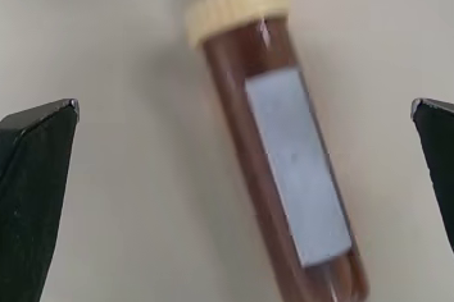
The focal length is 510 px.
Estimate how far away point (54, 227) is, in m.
0.087
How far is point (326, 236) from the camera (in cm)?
15.1
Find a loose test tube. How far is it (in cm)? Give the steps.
Pixel: (280, 174)
Edges: (240, 161), (321, 138)
Size in the image = sqrt((321 - 240)**2 + (161 - 138)**2) = 84 px
Physical size ~ 2.6 cm
Depth = focal length * physical size / size in the image = 510 * 2.6 / 84 = 15.8 cm
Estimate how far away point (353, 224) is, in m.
0.164
